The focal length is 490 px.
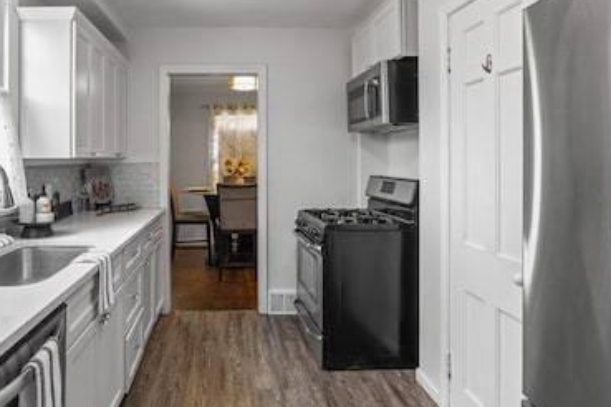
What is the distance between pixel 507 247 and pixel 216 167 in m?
6.01

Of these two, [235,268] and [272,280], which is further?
[235,268]

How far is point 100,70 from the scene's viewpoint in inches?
123

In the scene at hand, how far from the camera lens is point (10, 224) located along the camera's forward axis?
8.09 feet

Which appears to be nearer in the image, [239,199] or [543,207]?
[543,207]

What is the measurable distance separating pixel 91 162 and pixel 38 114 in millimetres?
1316

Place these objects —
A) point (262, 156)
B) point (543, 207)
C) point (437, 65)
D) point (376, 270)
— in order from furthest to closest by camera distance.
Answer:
1. point (262, 156)
2. point (376, 270)
3. point (437, 65)
4. point (543, 207)

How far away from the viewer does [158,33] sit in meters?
4.02

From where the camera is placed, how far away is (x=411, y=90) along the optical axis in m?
3.17

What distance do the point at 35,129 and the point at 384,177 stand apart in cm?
247

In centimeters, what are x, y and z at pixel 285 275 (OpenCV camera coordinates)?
(-20, 60, 433)

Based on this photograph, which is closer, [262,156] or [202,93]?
[262,156]

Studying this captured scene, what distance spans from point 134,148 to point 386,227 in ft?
7.28

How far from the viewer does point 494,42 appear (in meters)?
2.21

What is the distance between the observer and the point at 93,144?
3.03 m

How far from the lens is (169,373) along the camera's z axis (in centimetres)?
303

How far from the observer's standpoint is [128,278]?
8.38 ft

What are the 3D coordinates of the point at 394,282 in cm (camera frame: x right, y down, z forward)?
(53, 48, 327)

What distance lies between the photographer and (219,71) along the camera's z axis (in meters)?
4.11

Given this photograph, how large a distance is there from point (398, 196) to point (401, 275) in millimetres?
559

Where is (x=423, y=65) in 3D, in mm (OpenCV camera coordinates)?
(667, -817, 2969)

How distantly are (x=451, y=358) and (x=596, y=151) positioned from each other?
189cm

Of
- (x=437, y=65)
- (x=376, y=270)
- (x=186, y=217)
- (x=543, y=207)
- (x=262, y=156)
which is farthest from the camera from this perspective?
(x=186, y=217)
